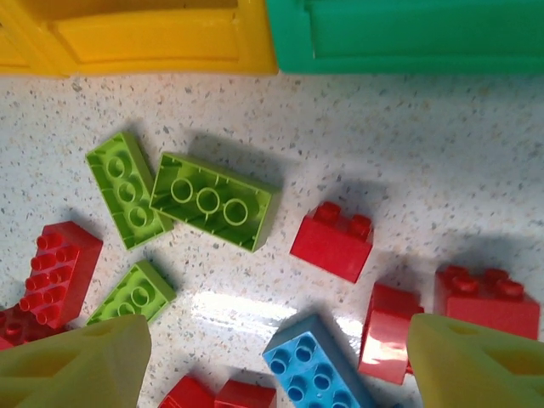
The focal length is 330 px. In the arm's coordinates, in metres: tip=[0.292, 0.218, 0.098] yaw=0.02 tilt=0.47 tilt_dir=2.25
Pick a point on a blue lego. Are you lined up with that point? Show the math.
Blue lego: at (303, 356)
Going straight down, the gripper lands at: (315, 274)
Error right in the image ~ -0.009 m
Error up in the image ~ -0.047 m
Image right, in the arm's axes = (cos(yaw), sin(yaw)) = (cos(0.02), sin(0.02)) = (1.000, 0.020)
Image up, in the arm's axes = (-sin(yaw), cos(yaw)) = (-0.020, 1.000)
Move = error right * image right + error up * image up = -0.009 * (1.000, 0.020) + (-0.047) * (-0.020, 1.000) = (-0.008, -0.047) m
Goal = tip + move = (0.292, 0.218) + (-0.008, -0.047) = (0.284, 0.171) m
Distance to move = sqrt((-0.008)**2 + (-0.047)**2) = 0.048 m
Lined up (within 0.02 m)? 0.048 >= 0.02, so no
